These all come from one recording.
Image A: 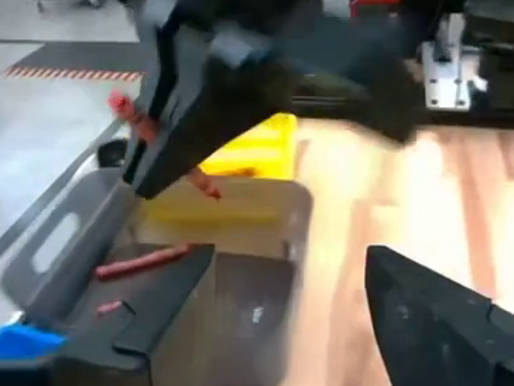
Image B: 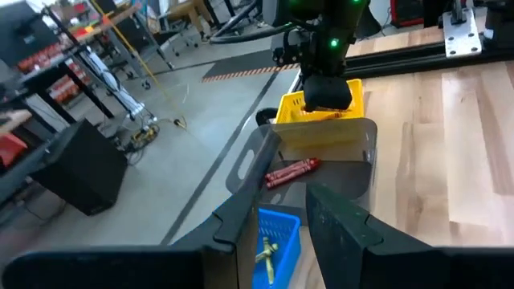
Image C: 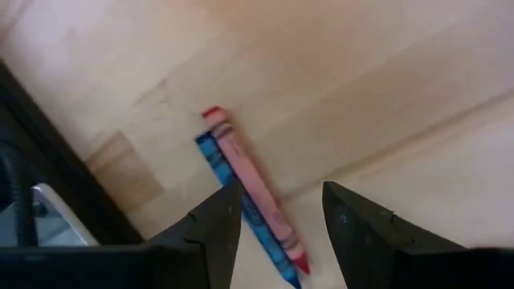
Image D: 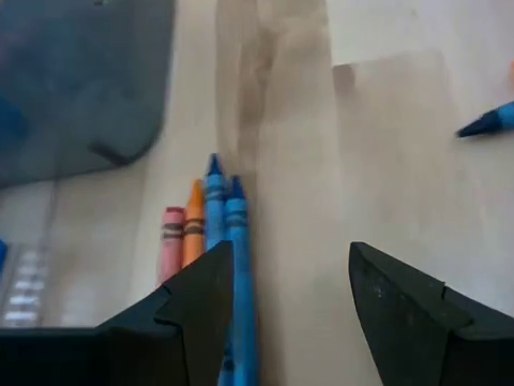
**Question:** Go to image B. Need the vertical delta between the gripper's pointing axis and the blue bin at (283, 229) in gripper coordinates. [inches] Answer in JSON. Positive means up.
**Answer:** {"up_in": -6.4}

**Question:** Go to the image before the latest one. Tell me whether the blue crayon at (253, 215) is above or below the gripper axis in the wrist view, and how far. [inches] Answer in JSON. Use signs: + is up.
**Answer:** {"up_in": -0.7}

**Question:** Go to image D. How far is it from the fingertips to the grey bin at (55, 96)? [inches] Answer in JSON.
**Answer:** {"estimate_in": 3.9}

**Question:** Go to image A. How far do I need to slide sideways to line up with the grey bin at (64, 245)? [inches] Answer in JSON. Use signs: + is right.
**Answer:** {"right_in": -6.2}

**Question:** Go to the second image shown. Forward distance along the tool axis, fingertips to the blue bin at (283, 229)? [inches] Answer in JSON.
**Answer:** {"estimate_in": 7.4}

